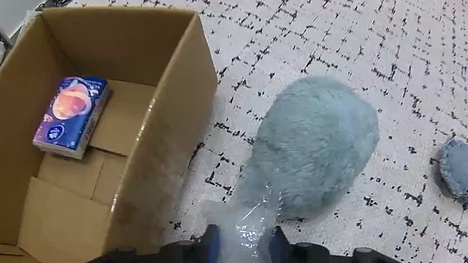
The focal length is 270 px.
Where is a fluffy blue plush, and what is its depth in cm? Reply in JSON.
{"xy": [316, 140], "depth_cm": 13.7}
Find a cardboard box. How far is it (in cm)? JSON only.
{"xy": [33, 214], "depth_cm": 18.8}
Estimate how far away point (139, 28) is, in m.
0.160
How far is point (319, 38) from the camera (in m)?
0.252
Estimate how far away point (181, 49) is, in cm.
13.2
